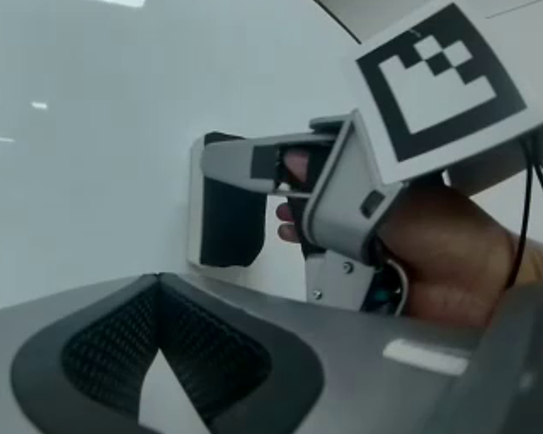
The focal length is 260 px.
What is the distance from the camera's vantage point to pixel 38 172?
0.123m

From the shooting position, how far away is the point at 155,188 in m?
0.197

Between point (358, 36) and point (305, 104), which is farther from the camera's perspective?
point (358, 36)

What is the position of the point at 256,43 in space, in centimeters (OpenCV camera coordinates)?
(-0.5, -23.7, 31.4)

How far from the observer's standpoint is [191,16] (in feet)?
0.743

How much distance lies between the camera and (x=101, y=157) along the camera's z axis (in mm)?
159

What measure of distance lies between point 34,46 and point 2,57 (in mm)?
28

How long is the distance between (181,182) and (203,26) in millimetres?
193

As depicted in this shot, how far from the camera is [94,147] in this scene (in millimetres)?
154

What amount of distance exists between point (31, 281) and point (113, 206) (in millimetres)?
81

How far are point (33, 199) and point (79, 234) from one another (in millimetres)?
42

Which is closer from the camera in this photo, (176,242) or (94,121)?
(94,121)

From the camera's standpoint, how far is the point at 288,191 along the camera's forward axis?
152 millimetres

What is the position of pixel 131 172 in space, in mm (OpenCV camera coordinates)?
(-108, -32, 180)

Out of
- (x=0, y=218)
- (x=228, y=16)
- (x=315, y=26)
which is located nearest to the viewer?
(x=0, y=218)

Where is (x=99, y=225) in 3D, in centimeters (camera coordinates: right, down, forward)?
(-12.2, 1.2, 16.1)

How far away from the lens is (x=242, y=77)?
0.286 metres

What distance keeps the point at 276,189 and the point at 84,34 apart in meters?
0.200

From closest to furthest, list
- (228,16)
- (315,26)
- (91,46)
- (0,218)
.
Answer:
1. (0,218)
2. (91,46)
3. (228,16)
4. (315,26)

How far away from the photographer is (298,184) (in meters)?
0.152

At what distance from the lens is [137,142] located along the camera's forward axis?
182 millimetres

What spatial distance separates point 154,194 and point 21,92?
0.135 metres

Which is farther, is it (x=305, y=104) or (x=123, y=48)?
(x=305, y=104)
